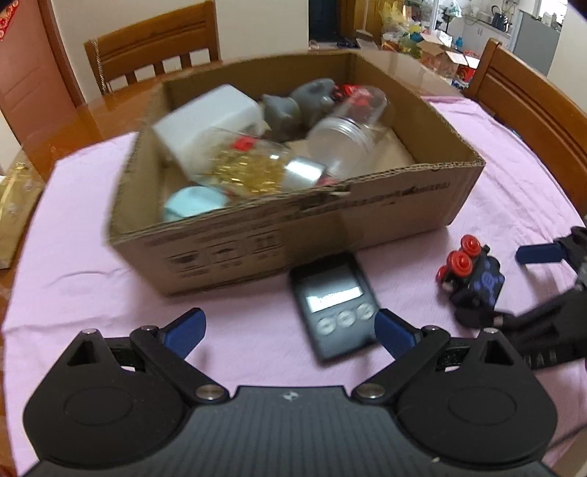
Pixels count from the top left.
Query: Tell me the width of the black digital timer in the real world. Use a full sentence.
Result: The true width of the black digital timer is 5.1 cm.
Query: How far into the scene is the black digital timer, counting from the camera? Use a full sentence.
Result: The camera sees the black digital timer at a depth of 17.9 cm.
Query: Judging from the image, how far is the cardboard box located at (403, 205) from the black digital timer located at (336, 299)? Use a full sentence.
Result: The segment joining the cardboard box and the black digital timer has a length of 7.7 cm.
